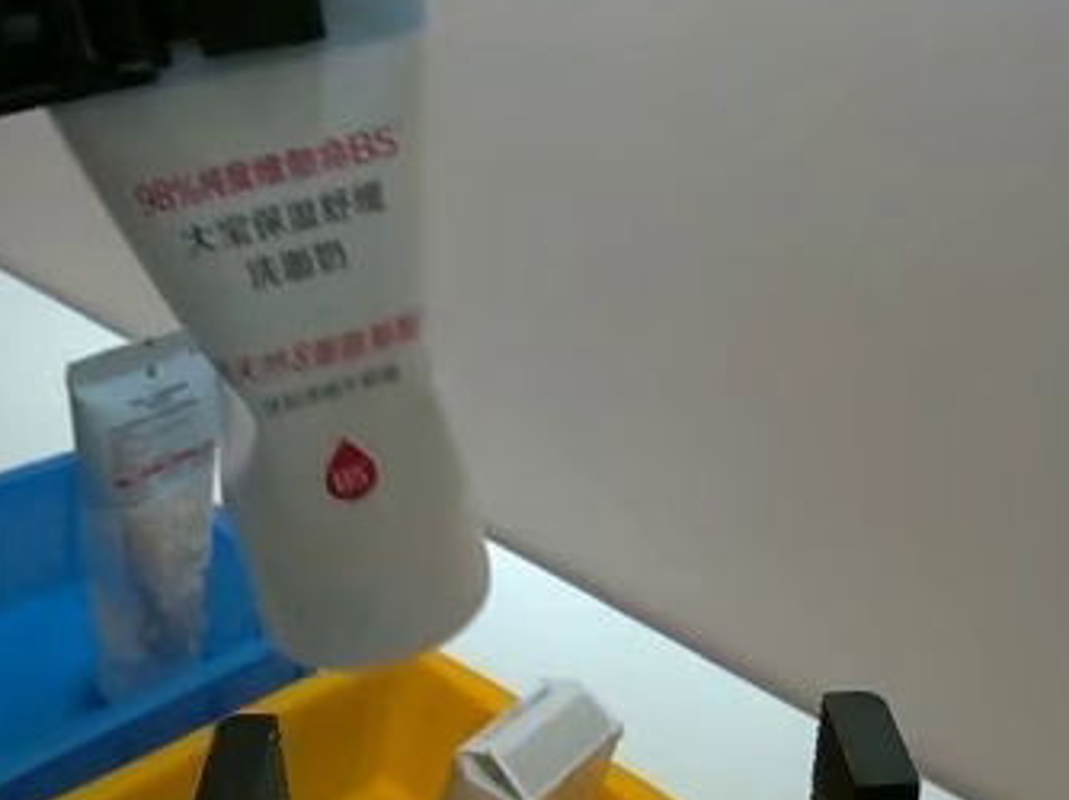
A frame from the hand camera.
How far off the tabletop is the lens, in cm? Roughly 37.5 centimeters
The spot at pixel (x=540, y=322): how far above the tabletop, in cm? Roughly 13.6 centimeters
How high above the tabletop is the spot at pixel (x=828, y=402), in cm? Roughly 15.8 centimeters
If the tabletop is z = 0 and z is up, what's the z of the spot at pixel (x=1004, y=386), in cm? Roughly 19.7 centimeters
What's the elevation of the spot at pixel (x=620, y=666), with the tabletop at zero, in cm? Roughly 0.0 centimeters
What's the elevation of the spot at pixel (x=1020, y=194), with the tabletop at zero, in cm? Roughly 27.4 centimeters
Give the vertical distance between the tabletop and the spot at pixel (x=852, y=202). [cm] Roughly 24.9 centimeters
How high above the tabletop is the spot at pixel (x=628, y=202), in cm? Roughly 21.4 centimeters
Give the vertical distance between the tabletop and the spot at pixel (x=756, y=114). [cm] Roughly 27.2 centimeters
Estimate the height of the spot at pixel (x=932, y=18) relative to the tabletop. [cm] Roughly 32.9 centimeters
